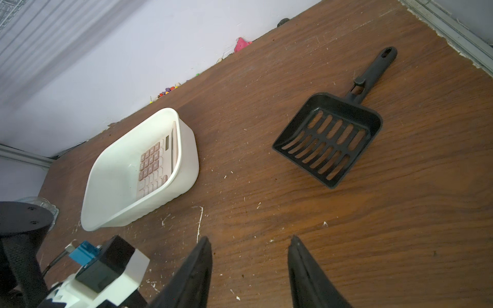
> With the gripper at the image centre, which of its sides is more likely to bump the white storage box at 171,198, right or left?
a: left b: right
a
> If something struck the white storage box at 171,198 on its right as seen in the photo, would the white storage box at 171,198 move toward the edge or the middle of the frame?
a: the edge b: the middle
a
